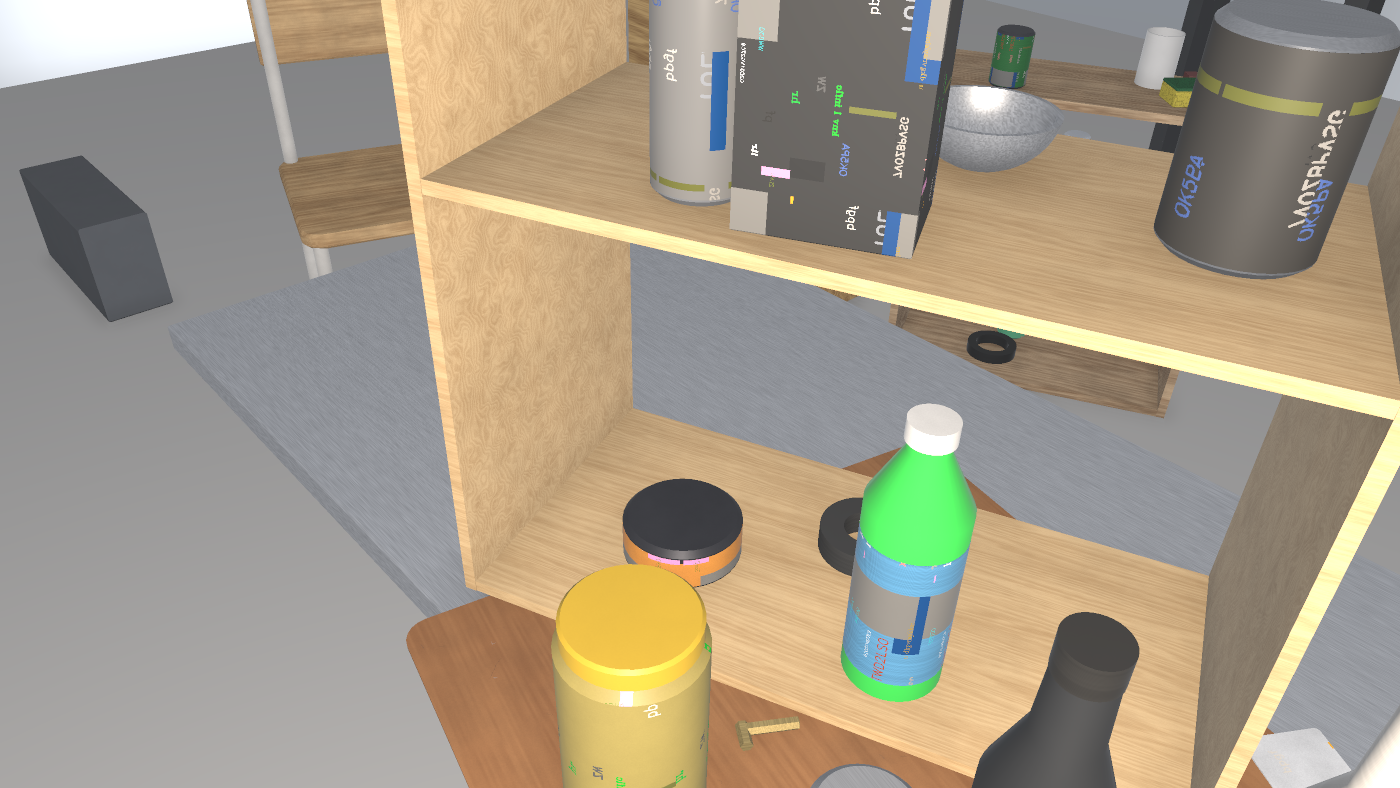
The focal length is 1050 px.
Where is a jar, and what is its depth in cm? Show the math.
Location: (632, 680)
Endpoints: (554, 676), (710, 676)
Size in pixels = 710 - 554 = 156 px
Physical size ≈ 7.7 cm
Distance from the camera = focal length · physical size / size in pixels = 1050 · 7.7 / 156 = 51.8 cm
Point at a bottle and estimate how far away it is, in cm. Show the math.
Location: (909, 561)
Endpoints: (857, 541), (965, 563)
Size in pixels = √((965 - 857)² + (563 - 541)²) = 110 px
Physical size ≈ 6.1 cm
Distance from the camera = focal length · physical size / size in pixels = 1050 · 6.1 / 110 = 58.2 cm
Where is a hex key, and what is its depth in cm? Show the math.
Location: (763, 728)
Endpoints: (738, 736), (799, 722)
Size in pixels = √((799 - 738)² + (736 - 722)²) = 63 px
Physical size ≈ 3.8 cm
Distance from the camera = focal length · physical size / size in pixels = 1050 · 3.8 / 63 = 63.3 cm
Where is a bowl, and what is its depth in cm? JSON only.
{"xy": [996, 119], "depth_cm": 61.6}
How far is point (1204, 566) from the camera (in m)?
0.772
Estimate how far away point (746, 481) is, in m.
0.825
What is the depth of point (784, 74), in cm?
46.7
